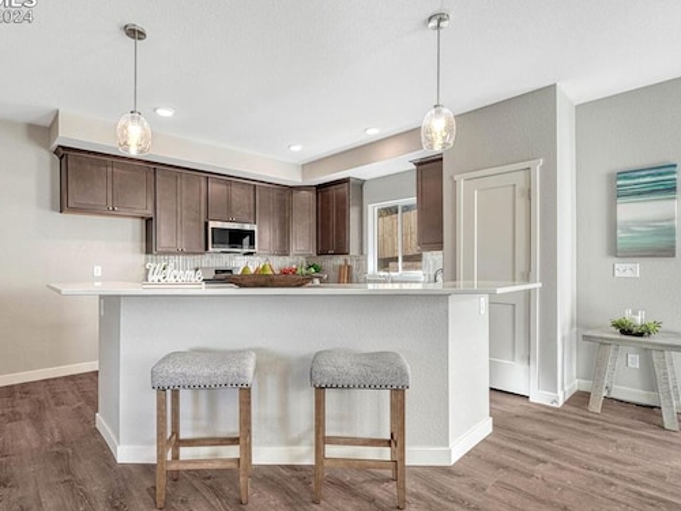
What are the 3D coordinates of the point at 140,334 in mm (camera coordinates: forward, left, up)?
(2220, 1172, -463)

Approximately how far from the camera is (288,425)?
7.59ft

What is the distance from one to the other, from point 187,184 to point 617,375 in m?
4.75

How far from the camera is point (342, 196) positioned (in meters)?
5.72

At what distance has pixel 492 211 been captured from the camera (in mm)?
3816

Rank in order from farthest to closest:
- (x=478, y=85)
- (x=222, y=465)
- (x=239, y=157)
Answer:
(x=239, y=157) > (x=478, y=85) > (x=222, y=465)

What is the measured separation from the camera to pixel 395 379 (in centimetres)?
193

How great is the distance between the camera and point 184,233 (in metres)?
4.71

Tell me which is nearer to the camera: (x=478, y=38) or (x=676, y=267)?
(x=478, y=38)

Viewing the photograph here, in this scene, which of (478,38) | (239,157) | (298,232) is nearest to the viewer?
(478,38)

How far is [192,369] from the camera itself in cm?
184

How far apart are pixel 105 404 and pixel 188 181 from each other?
2.96 metres

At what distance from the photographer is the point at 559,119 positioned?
348 cm

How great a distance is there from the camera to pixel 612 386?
3616 mm

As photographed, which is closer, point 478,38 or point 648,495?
point 648,495

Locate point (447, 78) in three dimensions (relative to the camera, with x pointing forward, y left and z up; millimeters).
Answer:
(3230, -808, 1365)

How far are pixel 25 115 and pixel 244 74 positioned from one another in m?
2.29

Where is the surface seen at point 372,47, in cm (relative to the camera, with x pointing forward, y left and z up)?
(273, -20, 138)

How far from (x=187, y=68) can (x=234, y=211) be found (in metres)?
2.49

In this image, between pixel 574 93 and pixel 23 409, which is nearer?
pixel 23 409

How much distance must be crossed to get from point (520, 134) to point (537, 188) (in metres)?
0.51

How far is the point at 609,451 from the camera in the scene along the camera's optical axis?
261 centimetres

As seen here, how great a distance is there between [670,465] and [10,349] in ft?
17.2
